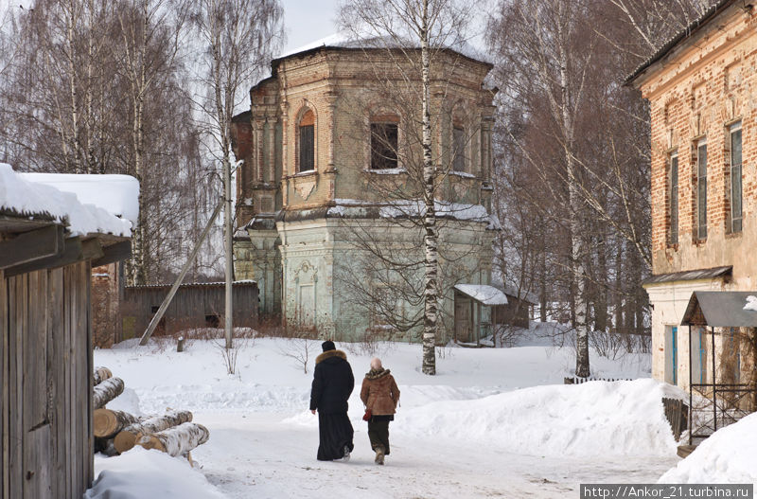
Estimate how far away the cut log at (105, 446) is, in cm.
884.4
